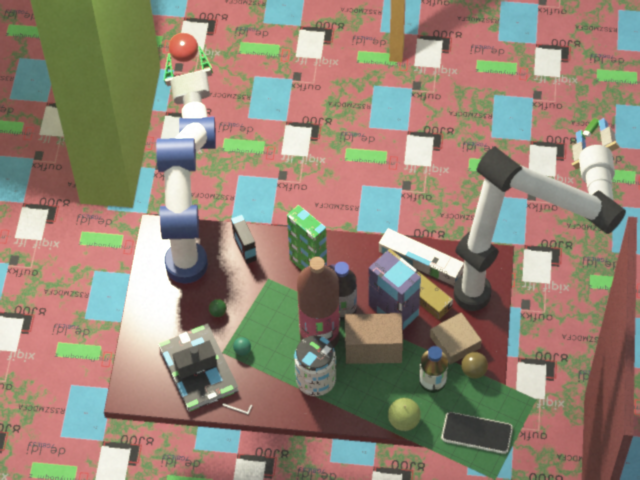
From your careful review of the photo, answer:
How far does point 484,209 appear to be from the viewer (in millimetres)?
3625

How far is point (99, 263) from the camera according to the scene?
15.887ft

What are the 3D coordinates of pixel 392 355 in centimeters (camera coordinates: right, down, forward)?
(15.7, 25.1, 381.1)

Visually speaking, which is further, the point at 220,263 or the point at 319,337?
the point at 220,263

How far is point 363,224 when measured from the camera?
16.056 ft

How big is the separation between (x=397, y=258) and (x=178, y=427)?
41.40 inches

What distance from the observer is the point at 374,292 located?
3.844 meters

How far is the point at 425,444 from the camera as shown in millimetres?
3737

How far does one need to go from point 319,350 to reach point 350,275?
0.187 metres

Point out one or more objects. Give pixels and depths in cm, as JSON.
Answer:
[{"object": "box", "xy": [195, 365], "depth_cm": 378.3}, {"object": "phone", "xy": [477, 432], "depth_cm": 374.0}]

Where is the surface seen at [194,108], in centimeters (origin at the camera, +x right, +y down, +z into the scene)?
(-28.8, -30.2, 403.4)

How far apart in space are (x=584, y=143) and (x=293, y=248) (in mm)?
683

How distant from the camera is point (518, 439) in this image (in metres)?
4.540

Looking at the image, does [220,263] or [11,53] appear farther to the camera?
[11,53]

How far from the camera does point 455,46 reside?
5.218 m

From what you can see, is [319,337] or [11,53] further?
[11,53]

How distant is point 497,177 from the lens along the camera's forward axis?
11.569ft

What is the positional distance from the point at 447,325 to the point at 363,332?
0.197 meters
